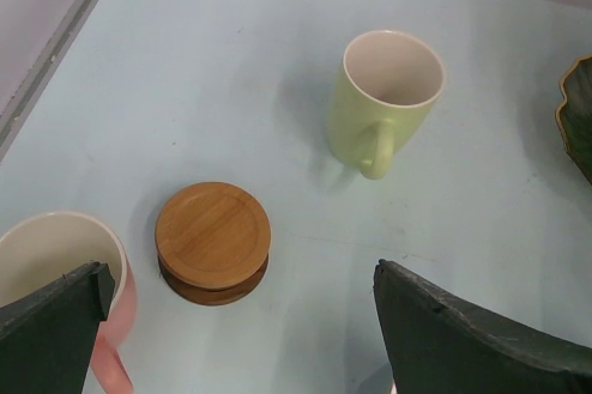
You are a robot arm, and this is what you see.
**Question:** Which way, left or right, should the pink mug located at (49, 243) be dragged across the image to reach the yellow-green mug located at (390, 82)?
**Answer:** Right.

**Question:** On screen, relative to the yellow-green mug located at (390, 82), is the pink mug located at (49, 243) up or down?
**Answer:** Down.

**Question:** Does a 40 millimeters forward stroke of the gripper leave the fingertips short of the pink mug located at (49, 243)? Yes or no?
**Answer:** Yes.

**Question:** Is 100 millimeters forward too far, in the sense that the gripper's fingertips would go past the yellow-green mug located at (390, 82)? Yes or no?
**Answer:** No.

